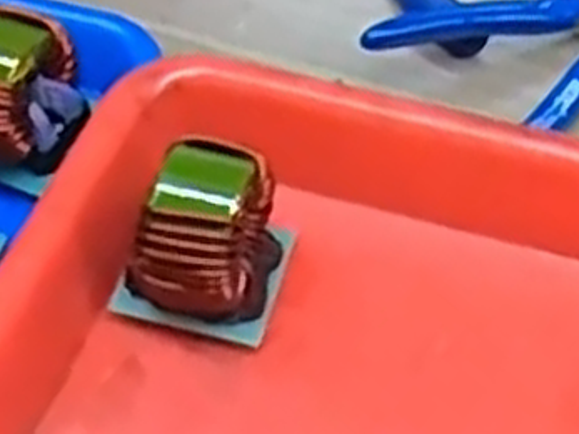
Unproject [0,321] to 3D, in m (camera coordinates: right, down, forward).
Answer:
(-0.079, 0.029, 0.331)

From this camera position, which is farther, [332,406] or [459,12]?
[459,12]

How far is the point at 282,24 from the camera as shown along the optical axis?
475 millimetres

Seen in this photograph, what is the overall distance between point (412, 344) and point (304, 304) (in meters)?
0.034

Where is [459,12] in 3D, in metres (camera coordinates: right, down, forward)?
(0.060, -0.072, 0.434)

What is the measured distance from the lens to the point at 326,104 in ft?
1.283

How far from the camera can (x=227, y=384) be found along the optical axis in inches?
14.17

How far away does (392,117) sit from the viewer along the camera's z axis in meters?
0.386

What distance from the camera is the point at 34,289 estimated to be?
34.2 centimetres

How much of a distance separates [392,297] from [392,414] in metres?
0.041

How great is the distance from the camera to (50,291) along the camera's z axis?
0.350 m

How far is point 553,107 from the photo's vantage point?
16.42 inches

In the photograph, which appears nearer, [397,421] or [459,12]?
[397,421]

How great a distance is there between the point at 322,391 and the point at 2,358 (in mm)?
93

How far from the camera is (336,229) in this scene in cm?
39.4

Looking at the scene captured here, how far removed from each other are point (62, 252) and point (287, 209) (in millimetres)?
78

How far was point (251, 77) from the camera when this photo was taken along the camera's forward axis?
39.6cm

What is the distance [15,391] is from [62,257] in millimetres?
42

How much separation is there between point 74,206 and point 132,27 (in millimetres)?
89

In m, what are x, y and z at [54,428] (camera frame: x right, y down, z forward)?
(-0.067, 0.060, 0.349)
